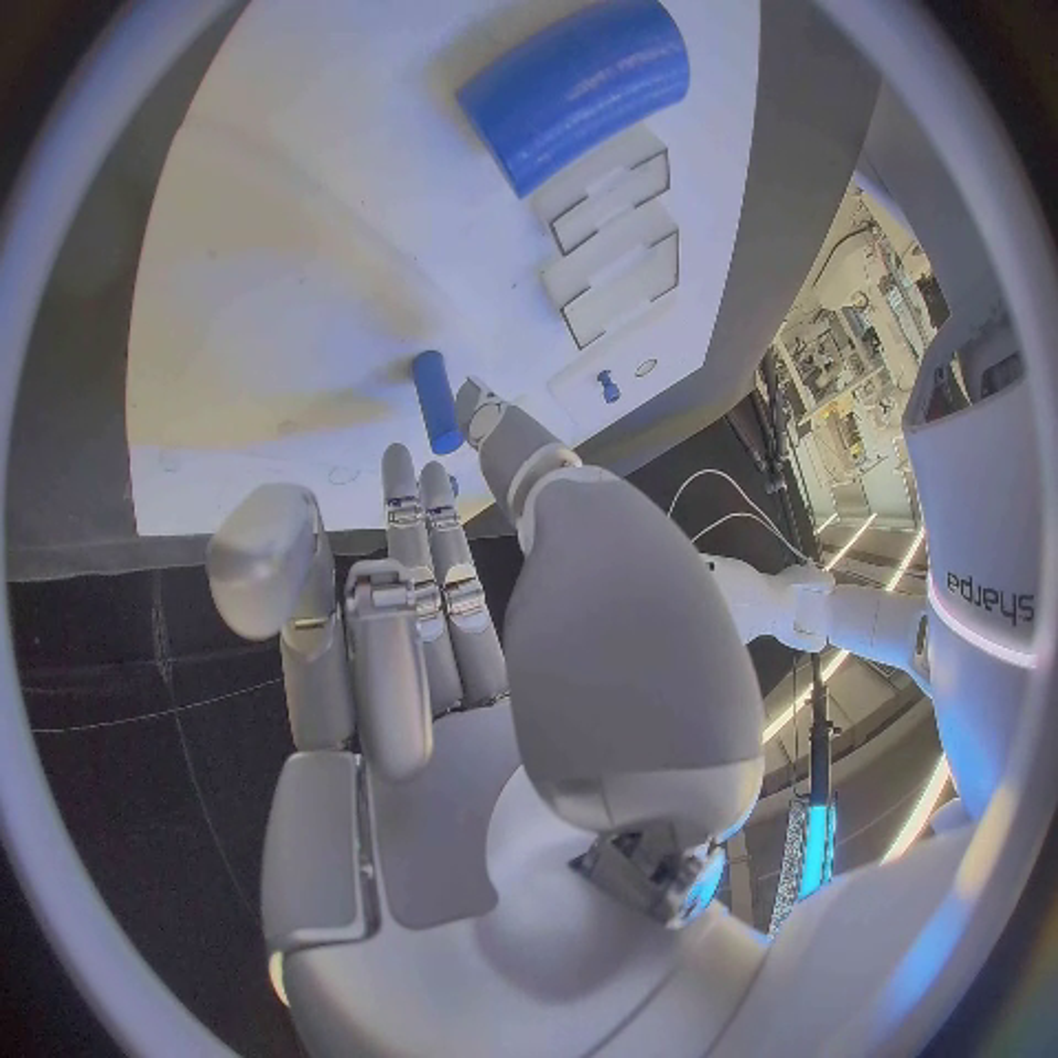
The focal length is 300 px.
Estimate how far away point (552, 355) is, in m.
0.189
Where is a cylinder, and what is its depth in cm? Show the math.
Pixel: (428, 369)
Edges: (424, 354), (449, 452)
Span in pixels = √((449 - 424)² + (452 - 354)²) = 101 px
True span ≈ 4.3 cm
Depth = focal length × true span / span in pixels = 300 × 4.3 / 101 = 12.8 cm
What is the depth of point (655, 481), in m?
0.733
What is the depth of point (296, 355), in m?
0.102
